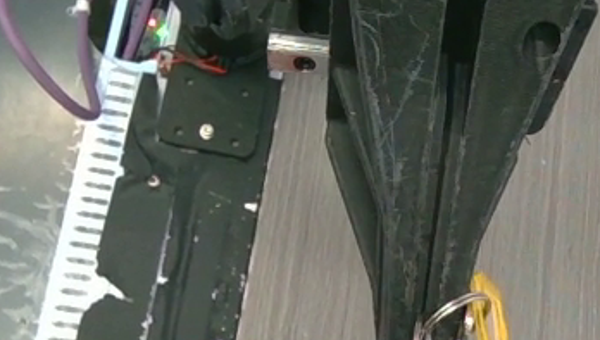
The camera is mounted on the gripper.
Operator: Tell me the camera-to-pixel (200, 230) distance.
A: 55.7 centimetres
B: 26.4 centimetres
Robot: A
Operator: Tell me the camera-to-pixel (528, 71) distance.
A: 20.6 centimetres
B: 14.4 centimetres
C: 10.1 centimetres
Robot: B
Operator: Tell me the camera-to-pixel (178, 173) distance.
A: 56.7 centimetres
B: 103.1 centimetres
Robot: A
